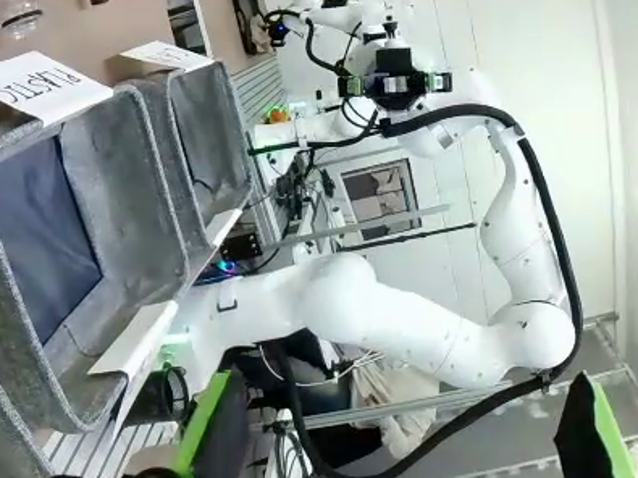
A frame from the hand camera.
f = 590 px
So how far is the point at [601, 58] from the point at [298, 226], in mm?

around 2270 mm

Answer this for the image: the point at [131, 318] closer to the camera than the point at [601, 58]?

yes

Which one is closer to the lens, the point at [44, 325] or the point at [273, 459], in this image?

the point at [44, 325]

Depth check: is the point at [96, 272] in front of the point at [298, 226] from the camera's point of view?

yes

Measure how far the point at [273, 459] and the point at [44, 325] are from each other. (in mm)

around 826 mm

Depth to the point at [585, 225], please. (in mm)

around 3663 mm

